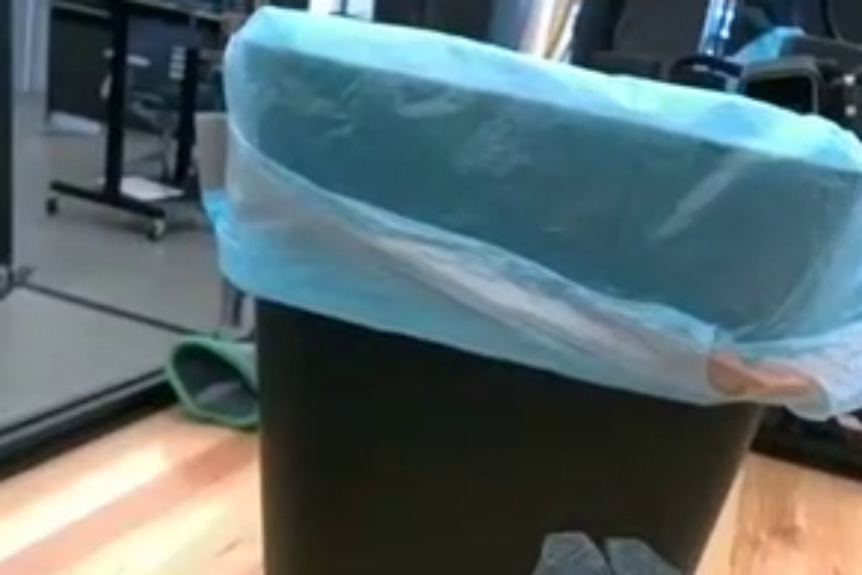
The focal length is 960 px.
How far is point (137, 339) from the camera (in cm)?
288.4
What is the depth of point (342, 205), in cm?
27.8
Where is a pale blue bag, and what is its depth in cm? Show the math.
Location: (620, 232)
Endpoints: (546, 370), (606, 77)
Apparent size = √((606 - 546)² + (370 - 77)²) = 299 px
Real size ≈ 8.4 cm
Depth = focal length × real size / apparent size = 960 × 8.4 / 299 = 27.0 cm
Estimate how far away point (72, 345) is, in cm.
274.3
